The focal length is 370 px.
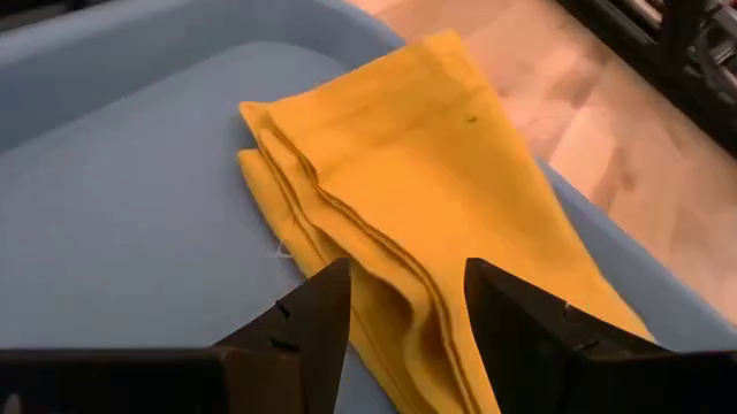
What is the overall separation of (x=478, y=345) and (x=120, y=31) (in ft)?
0.496

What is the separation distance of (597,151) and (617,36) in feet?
0.495

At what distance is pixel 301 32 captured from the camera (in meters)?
0.182

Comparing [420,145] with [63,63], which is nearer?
[63,63]

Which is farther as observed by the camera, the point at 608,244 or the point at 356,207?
the point at 608,244

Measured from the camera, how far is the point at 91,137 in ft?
0.418

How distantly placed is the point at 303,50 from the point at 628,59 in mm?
303

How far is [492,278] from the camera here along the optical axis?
0.086m

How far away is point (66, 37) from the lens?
116mm

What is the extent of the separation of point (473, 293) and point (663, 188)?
0.248 m

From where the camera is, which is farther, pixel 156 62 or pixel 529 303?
pixel 156 62

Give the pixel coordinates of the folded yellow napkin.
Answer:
[438,197]

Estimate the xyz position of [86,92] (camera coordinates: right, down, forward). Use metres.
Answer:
(-0.094, -0.039, 0.123)

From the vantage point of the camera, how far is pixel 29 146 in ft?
0.378

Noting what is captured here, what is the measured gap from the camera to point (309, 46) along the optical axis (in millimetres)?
187

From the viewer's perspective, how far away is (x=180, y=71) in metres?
0.147

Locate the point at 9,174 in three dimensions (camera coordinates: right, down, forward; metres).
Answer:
(-0.110, -0.011, 0.113)

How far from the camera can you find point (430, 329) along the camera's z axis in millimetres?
132
